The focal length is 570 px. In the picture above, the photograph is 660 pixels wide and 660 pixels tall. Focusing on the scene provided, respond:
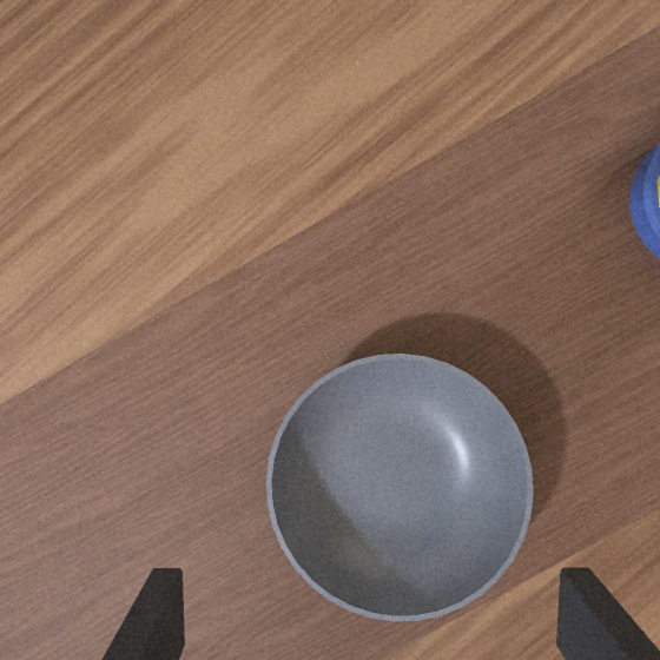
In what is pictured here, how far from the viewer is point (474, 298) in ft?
1.148

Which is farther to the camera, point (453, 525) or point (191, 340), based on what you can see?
point (191, 340)

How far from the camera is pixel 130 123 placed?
368 mm

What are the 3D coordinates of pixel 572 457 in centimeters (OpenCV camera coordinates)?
(14.7, 7.8, 34.3)

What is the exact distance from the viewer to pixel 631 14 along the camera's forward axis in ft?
1.154

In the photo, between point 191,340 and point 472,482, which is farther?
point 191,340

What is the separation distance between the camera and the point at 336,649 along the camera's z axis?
347 millimetres

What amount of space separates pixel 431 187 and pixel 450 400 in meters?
0.132

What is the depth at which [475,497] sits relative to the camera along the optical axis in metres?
0.335

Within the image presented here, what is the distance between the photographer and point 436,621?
34.4 centimetres

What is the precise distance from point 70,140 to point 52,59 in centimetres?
5.6

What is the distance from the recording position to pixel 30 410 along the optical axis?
0.364 meters

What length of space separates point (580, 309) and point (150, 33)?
0.326 metres

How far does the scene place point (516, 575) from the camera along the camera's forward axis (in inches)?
13.48

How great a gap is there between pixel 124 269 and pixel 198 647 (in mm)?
243

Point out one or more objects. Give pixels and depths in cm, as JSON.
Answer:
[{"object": "bowl", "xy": [400, 487], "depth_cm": 34.4}]

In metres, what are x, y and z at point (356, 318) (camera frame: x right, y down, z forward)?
(0.017, -0.007, 0.354)
